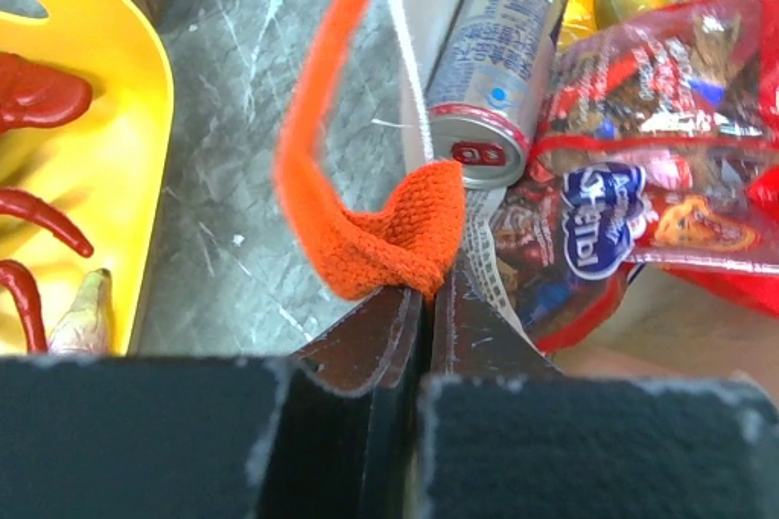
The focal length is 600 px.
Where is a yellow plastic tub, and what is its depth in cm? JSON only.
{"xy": [98, 166], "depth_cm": 30.4}
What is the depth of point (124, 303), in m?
0.30
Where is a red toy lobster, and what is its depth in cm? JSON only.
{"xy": [25, 93], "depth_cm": 27.0}
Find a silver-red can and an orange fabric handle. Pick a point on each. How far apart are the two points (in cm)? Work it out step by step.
Silver-red can: pixel (487, 87), depth: about 25.4 cm
Orange fabric handle: pixel (399, 245), depth: about 11.7 cm
Difference in the image plane: about 5.9 cm
Depth difference = 25.4 - 11.7 = 13.7 cm
Total distance = sqrt(difference in the image plane^2 + depth difference^2) = sqrt(5.9^2 + 13.7^2) = 14.9 cm
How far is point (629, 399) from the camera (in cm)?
3.3
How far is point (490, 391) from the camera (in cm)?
3.3
